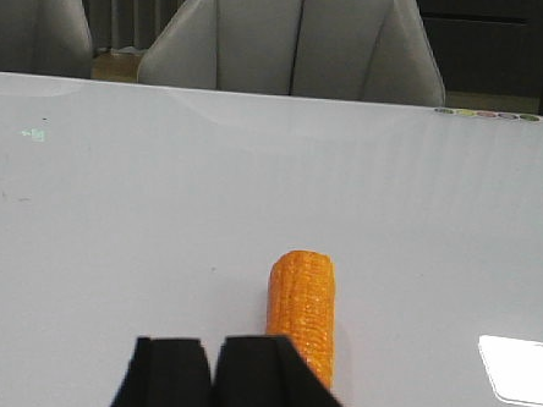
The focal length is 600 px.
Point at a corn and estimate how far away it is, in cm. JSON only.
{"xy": [305, 313], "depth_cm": 35.4}
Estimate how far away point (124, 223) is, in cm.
52.3
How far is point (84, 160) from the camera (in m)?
0.638
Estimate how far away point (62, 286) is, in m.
0.436
